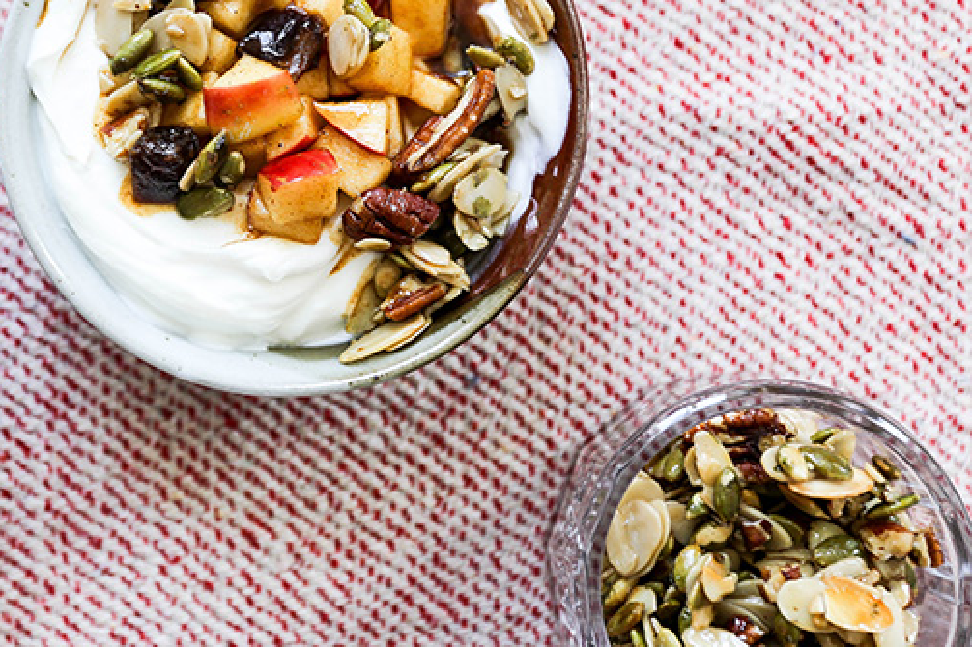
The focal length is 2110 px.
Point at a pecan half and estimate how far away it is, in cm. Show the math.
Pixel: (447, 128)
Edge pixels: (397, 178), (495, 74)
Apparent span = √((495 − 397)² + (178 − 74)²) = 143 px
Physical span ≈ 3.2 cm
Depth = focal length × physical span / apparent span = 2110 × 3.2 / 143 = 47.2 cm
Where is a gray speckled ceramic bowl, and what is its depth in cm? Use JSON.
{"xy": [290, 364], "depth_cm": 48.4}
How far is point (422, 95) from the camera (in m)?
0.485
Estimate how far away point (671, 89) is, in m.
0.533
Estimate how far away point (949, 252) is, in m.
0.538
